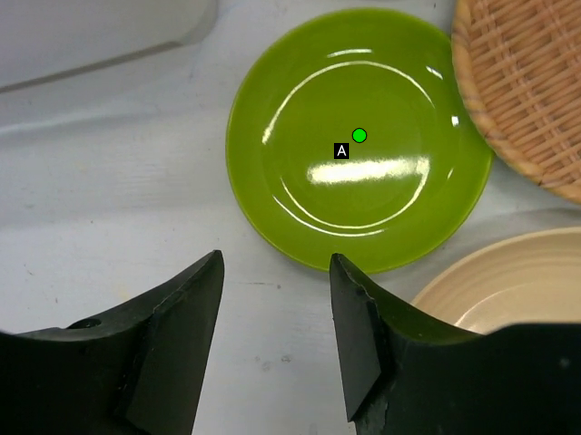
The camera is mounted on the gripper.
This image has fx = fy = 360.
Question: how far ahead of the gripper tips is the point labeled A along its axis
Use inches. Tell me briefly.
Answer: Something like 3.7 inches.

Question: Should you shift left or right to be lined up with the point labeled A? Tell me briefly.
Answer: The answer is right.

